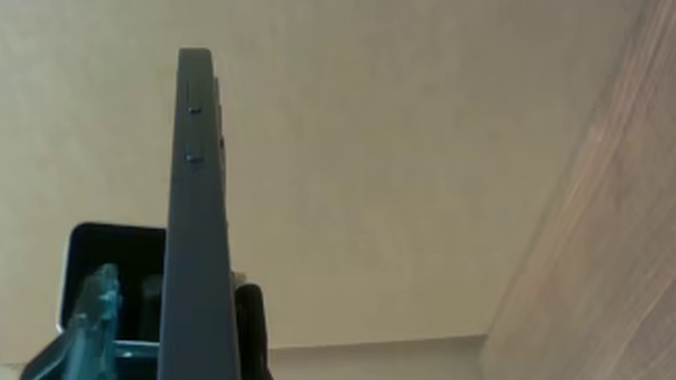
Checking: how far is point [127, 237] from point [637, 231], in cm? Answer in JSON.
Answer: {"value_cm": 45.7}
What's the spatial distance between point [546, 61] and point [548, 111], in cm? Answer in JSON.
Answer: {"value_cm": 5.8}
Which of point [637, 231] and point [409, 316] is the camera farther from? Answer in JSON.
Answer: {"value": "point [409, 316]"}
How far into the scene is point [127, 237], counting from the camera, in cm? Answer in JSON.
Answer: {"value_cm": 22.6}
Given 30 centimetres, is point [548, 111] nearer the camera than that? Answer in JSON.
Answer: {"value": false}
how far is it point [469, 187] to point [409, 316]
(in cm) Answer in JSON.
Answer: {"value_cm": 26.2}
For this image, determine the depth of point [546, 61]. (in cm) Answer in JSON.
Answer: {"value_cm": 56.6}
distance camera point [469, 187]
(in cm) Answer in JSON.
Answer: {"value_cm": 68.1}
